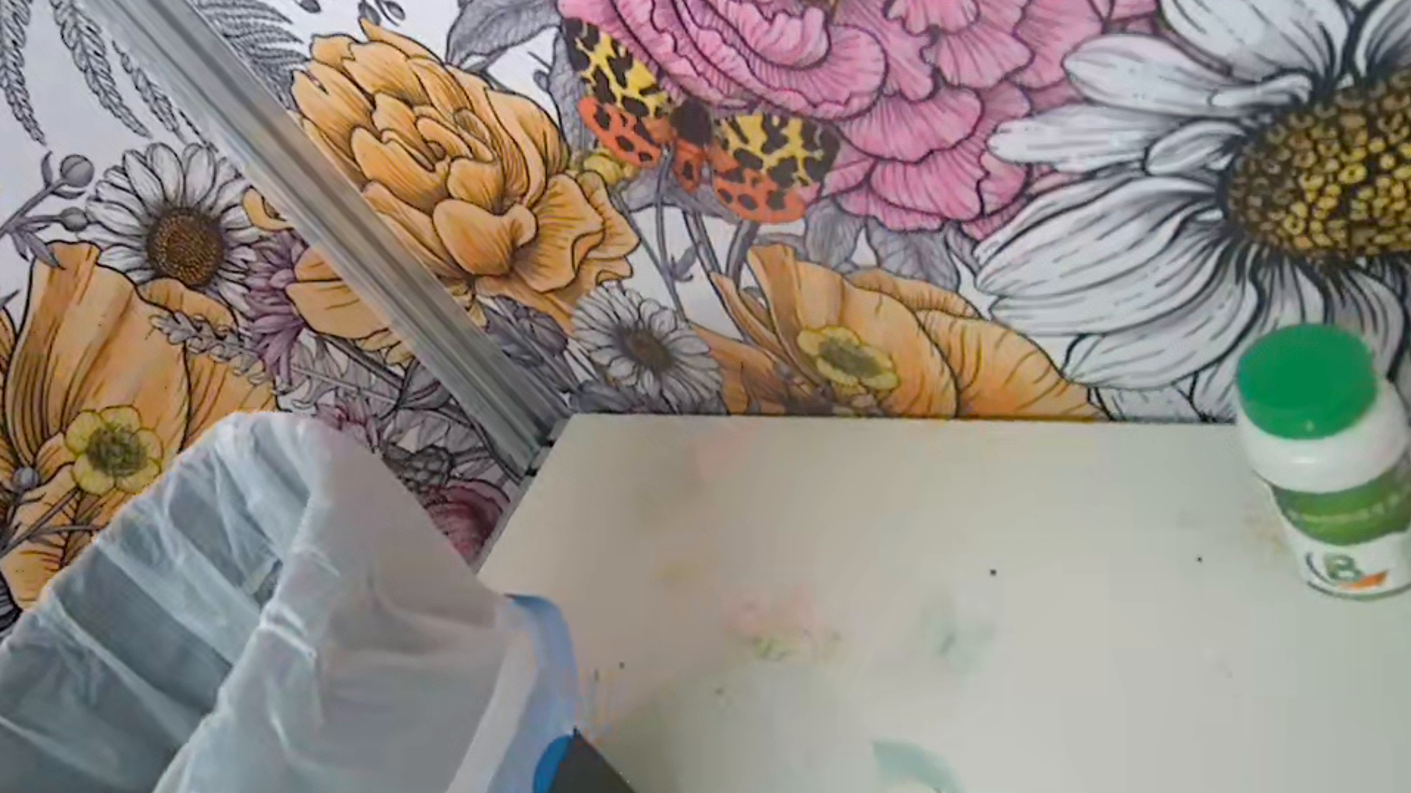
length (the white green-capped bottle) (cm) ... 10.7
